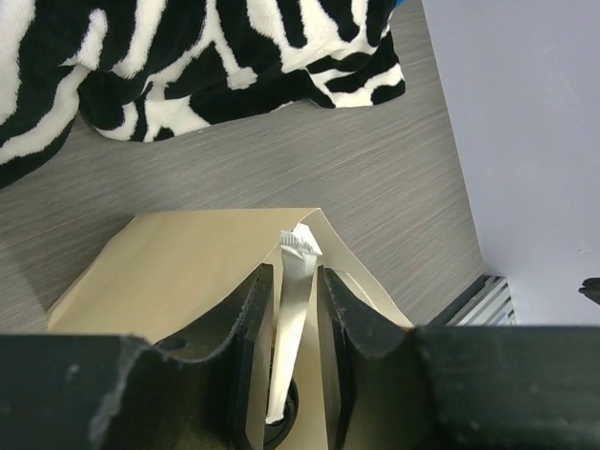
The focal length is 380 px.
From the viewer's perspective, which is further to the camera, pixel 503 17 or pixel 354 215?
pixel 503 17

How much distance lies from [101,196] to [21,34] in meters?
0.16

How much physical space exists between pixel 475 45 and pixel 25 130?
59.7 centimetres

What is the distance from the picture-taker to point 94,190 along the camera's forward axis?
32.4cm

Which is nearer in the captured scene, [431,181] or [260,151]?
[260,151]

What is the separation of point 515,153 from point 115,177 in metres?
0.58

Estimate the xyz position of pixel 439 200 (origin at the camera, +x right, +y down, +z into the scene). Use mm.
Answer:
(223, -39, 598)

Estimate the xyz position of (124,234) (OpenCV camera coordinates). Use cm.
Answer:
(-13.9, 0.7, 29.7)

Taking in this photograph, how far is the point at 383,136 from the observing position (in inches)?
20.61

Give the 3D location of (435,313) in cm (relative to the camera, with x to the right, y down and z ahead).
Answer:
(21.6, 14.1, 59.4)

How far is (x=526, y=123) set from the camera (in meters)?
0.56

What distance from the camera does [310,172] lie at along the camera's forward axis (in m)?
0.45

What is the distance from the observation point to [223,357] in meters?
0.06

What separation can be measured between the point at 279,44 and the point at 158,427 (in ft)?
0.98

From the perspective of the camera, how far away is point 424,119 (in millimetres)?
575

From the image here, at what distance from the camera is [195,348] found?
0.07 meters

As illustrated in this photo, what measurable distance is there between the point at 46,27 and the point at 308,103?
0.30 meters

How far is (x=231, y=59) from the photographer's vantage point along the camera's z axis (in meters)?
0.28

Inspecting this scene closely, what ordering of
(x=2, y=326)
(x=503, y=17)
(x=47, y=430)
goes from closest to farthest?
(x=47, y=430)
(x=2, y=326)
(x=503, y=17)

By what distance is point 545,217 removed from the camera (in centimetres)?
59.9

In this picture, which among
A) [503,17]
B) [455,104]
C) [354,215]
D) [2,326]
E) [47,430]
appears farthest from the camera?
[455,104]

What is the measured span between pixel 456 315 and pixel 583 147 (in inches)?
12.38

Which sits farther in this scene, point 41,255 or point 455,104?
point 455,104
